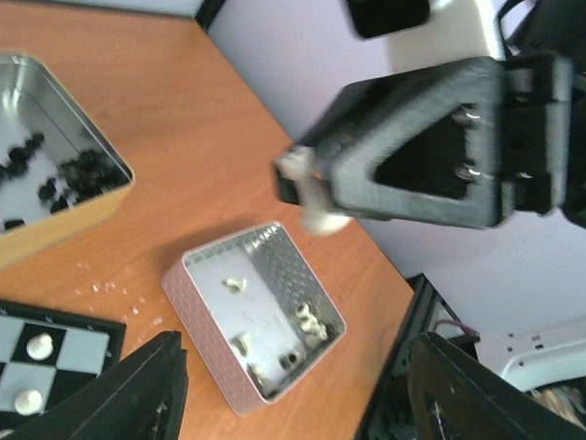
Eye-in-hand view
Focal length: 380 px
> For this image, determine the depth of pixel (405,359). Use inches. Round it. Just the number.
23
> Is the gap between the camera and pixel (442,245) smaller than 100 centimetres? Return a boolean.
true
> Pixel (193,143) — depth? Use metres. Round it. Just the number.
0.56
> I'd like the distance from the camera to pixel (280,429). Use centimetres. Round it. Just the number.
40
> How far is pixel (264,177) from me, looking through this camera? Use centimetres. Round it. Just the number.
63
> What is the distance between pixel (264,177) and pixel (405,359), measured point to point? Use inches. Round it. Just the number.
14
